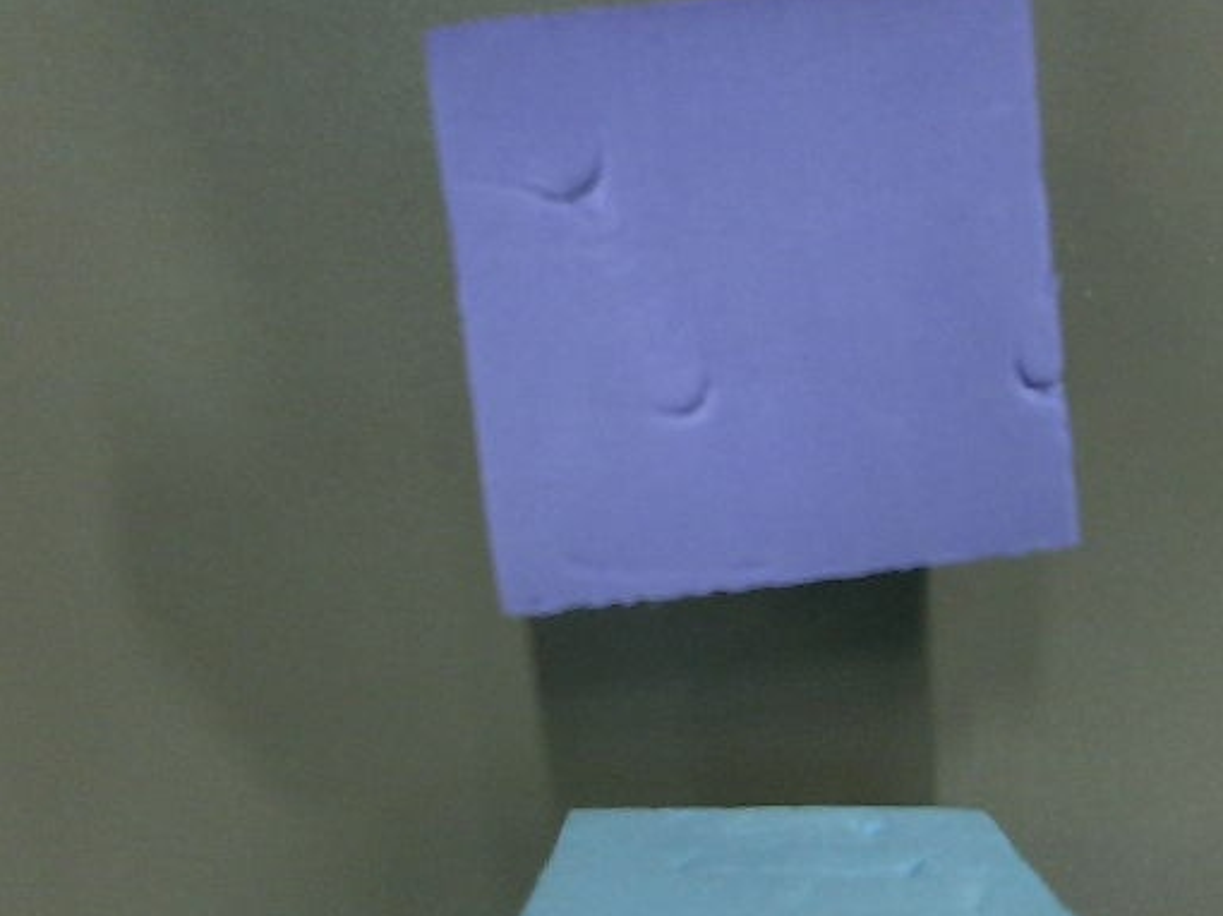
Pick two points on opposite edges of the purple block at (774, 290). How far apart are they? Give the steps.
Physical size ≈ 6.0 cm
Edge pixels: (465, 322), (1051, 262)
Apparent size = √((1051 − 465)² + (322 − 262)²) = 589 px
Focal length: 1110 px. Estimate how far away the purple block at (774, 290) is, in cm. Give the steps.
Depth = focal length × physical size ÷ apparent size = 1110 × 6.0 ÷ 589 = 11.3 cm
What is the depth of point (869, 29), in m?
0.111
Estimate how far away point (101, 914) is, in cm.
17.8
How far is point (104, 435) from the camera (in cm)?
17.0
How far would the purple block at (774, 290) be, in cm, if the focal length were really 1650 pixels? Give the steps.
Depth = focal length × physical size ÷ apparent size = 1650 × 6.0 ÷ 589 = 16.8 cm
